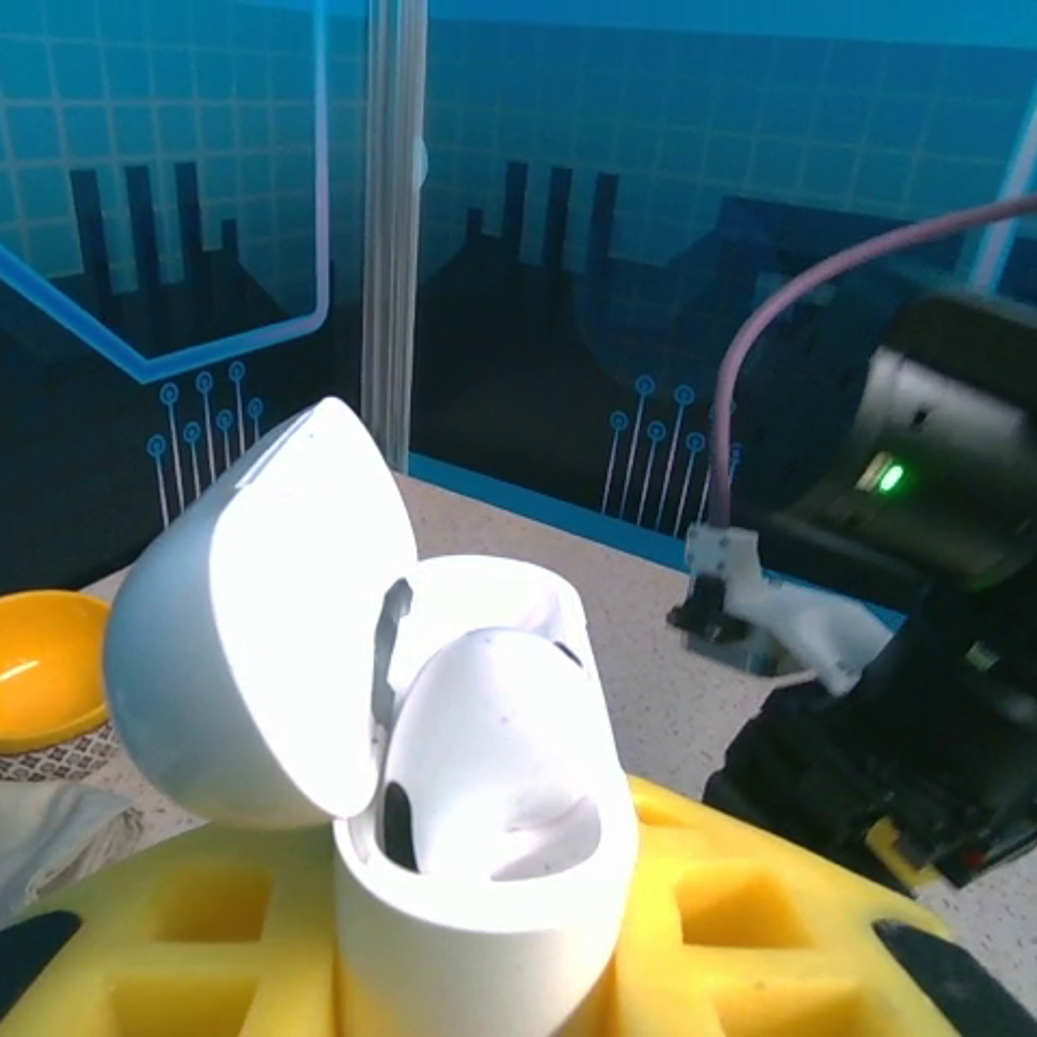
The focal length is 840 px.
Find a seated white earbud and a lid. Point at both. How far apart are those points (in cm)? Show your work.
Seated white earbud: at (495, 761), depth ≈ 5.5 cm
Lid: at (247, 610), depth ≈ 4.9 cm
Offset across the image ≈ 1.8 cm
Depth offset = 5.5 - 4.9 = 0.6 cm
Distance = √(offset across the image² + depth offset²) = √(1.8² + 0.6²) = 1.9 cm
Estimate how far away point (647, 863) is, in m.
0.065
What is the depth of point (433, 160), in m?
0.775
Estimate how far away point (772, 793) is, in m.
0.258
